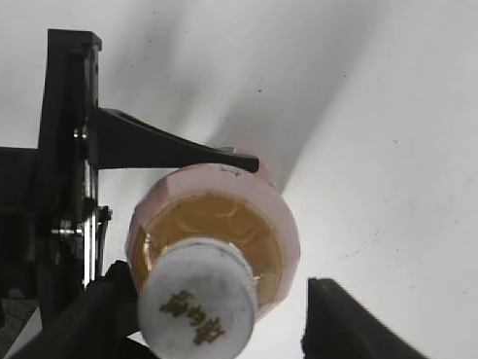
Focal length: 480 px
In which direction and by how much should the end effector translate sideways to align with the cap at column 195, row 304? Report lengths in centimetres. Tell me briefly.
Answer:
0.4 centimeters to the left or so.
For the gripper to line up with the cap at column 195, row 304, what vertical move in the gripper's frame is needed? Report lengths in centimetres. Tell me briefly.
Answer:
You need 0.9 centimeters up.
